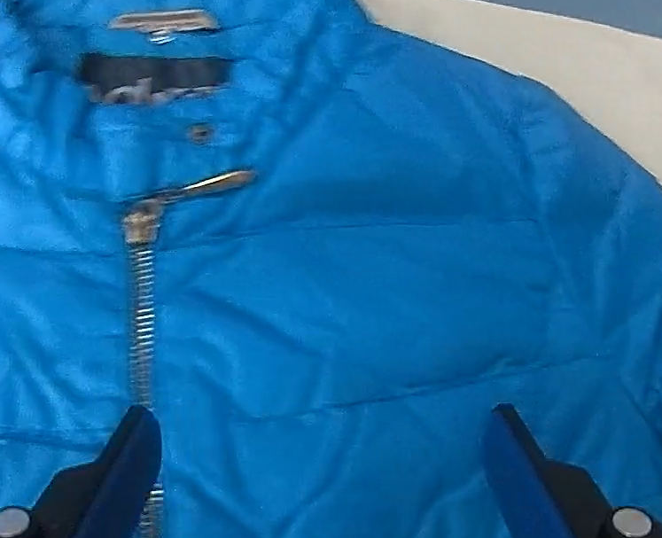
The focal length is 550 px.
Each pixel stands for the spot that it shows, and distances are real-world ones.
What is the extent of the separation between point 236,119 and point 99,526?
0.171m

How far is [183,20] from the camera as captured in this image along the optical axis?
0.227m

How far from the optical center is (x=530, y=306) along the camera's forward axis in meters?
0.204

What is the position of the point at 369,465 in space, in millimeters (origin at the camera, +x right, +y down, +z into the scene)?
(13, 65, 173)

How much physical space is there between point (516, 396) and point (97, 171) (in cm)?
17.7

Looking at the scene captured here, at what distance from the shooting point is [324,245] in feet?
0.656

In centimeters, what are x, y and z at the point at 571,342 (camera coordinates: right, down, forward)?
(9.6, 2.9, 20.0)

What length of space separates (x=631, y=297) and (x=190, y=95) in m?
0.205

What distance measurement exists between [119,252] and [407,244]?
0.351 ft

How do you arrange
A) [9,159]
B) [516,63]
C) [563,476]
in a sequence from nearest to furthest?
[563,476], [9,159], [516,63]

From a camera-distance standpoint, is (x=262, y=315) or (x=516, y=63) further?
(x=516, y=63)

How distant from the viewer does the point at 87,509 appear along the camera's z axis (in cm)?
7.3

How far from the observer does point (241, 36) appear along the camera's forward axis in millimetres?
230

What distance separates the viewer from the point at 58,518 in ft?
0.230

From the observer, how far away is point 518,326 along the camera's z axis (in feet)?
0.657

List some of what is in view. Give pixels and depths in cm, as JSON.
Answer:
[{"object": "jacket", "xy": [319, 318], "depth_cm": 19.0}, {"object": "bed", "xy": [628, 51], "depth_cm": 30.4}, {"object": "small pale label", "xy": [165, 20], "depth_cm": 22.5}, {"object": "dark label", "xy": [153, 75], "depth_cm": 21.1}]

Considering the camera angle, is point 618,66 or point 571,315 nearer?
point 571,315

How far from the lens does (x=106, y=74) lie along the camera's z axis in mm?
207
